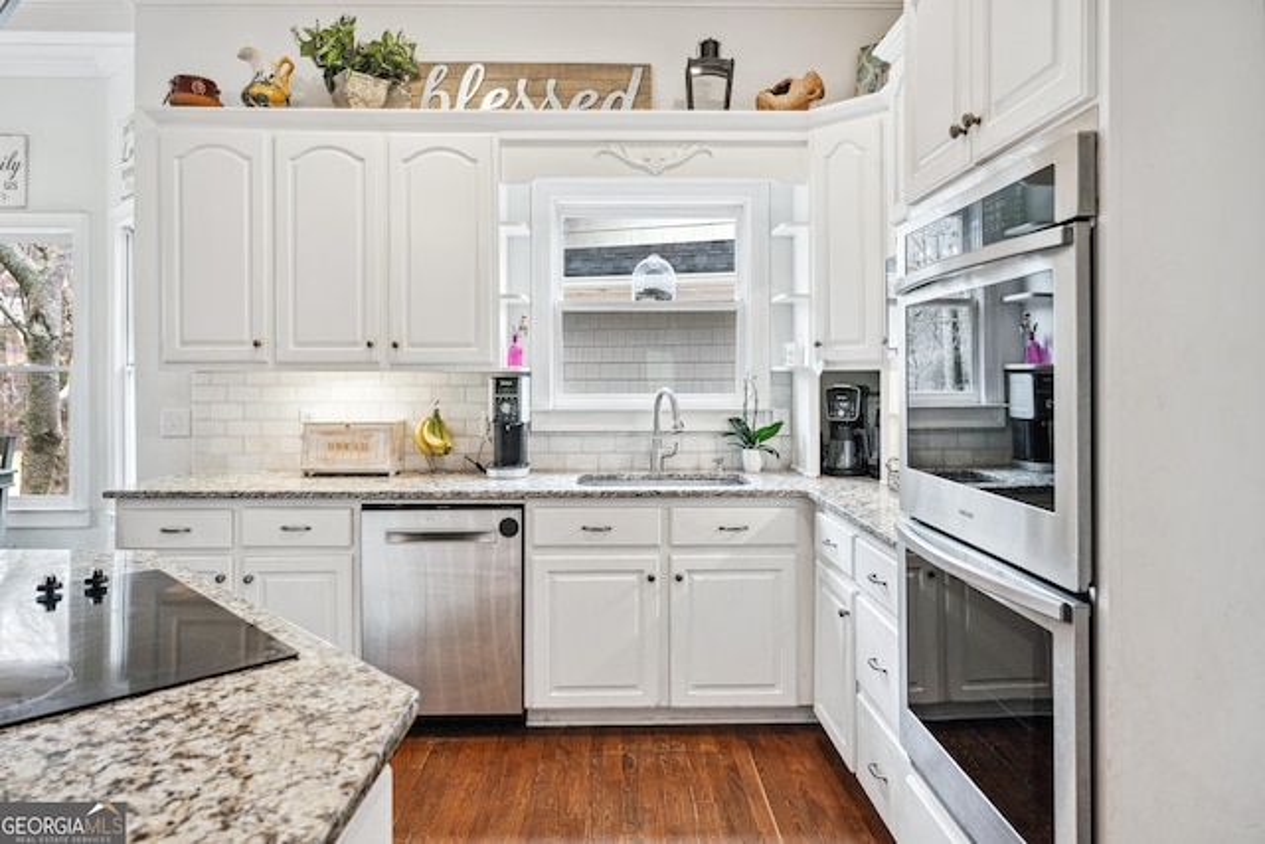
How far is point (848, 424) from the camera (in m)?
3.26
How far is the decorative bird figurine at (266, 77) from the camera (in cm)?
323.0
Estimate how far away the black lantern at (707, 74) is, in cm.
326.0
